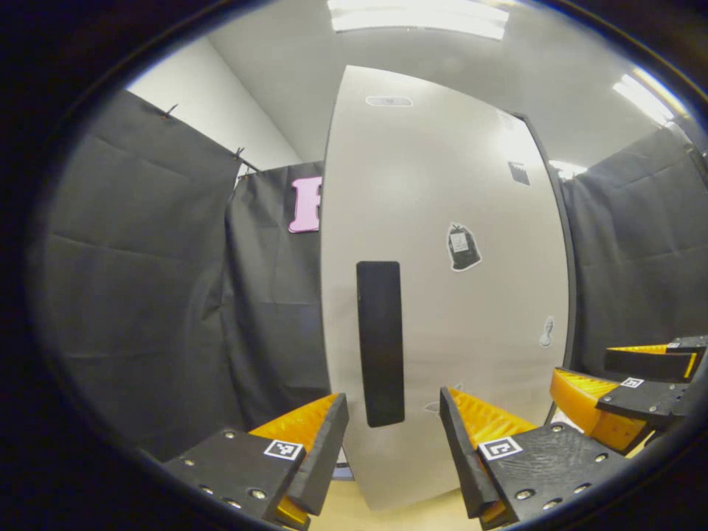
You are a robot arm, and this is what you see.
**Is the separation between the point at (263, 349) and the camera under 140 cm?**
yes

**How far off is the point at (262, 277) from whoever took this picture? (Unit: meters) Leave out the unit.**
1.024

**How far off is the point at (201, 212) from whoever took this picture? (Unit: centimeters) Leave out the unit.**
94.7

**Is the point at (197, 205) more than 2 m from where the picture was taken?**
no

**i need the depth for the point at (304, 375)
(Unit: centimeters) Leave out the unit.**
88.9

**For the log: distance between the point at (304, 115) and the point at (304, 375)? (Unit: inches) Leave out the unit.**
109.6

